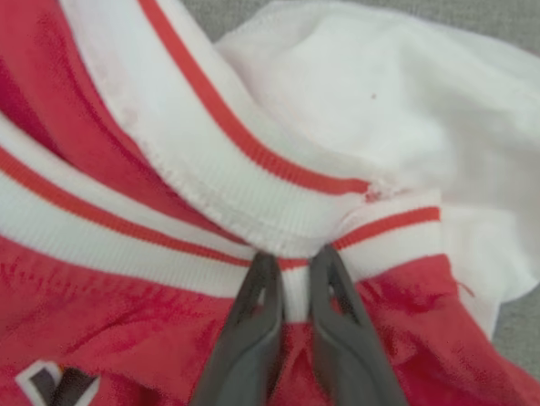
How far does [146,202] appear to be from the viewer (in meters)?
0.091

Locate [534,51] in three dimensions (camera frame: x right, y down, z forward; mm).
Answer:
(77, -44, 129)

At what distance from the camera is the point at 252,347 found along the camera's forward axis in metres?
0.073

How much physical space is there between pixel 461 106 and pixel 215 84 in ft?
0.178

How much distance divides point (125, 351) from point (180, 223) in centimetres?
3.2

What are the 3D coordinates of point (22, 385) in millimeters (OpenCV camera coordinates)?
(-57, 42, 99)

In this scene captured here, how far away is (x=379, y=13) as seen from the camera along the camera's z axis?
0.107 meters

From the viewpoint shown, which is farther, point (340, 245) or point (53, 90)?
point (340, 245)

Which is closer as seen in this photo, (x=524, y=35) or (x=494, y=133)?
(x=494, y=133)

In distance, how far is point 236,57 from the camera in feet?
0.369

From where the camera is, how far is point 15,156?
8.0 cm

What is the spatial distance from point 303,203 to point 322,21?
4.4 centimetres

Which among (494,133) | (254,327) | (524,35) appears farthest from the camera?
(524,35)

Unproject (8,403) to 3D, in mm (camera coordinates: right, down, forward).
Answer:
(-59, 45, 97)

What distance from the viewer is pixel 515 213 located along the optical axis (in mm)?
106

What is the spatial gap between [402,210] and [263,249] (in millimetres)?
35

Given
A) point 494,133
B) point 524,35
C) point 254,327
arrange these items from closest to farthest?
point 254,327 → point 494,133 → point 524,35

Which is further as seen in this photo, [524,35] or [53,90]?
[524,35]

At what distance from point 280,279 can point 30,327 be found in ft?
0.179

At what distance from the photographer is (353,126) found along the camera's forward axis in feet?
0.341

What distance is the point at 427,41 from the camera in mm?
100

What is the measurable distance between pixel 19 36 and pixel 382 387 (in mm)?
84

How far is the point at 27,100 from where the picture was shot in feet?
0.265
